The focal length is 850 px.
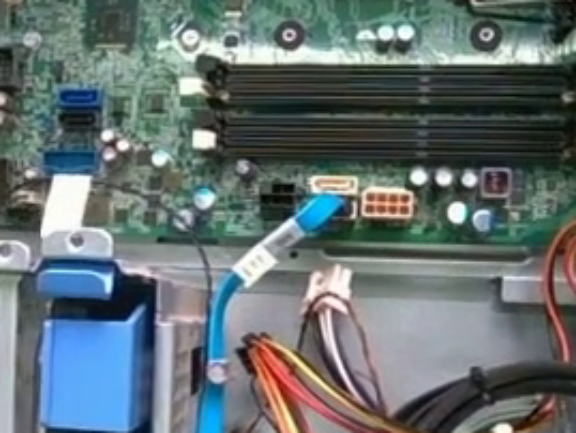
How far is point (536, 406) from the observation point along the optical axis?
0.30 meters

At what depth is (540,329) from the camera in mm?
341

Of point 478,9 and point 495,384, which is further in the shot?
point 478,9

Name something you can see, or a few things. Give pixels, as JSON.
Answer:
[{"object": "blue data cable", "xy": [210, 425]}]

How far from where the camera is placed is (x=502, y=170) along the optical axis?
330mm

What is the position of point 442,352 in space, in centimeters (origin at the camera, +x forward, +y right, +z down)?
(34.1, 6.0, 5.4)

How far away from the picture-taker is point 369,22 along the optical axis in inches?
13.58

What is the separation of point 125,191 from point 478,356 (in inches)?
6.07

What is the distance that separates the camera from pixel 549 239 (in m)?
0.33

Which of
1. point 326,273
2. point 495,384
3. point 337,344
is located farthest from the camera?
point 326,273

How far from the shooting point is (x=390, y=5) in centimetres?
34.5

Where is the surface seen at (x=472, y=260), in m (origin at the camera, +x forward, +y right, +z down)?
(0.344, 0.071, 0.018)

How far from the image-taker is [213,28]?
0.35m

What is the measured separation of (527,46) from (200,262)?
0.15 meters

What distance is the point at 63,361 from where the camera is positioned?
0.19 meters

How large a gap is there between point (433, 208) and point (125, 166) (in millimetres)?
122

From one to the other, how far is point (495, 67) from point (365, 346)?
0.379 ft
